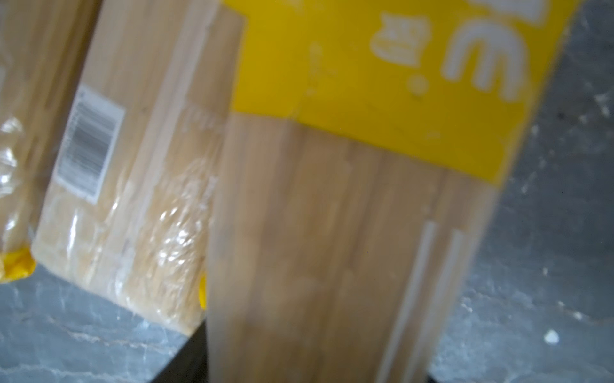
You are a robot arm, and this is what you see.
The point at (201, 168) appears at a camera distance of 8.4 centimeters.
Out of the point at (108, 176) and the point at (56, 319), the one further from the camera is the point at (56, 319).
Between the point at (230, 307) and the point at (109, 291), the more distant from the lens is the point at (109, 291).
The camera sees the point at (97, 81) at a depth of 8.2 centimeters.
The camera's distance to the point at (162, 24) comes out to 7.7 centimeters.
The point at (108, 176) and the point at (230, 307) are 7.1 centimeters apart.
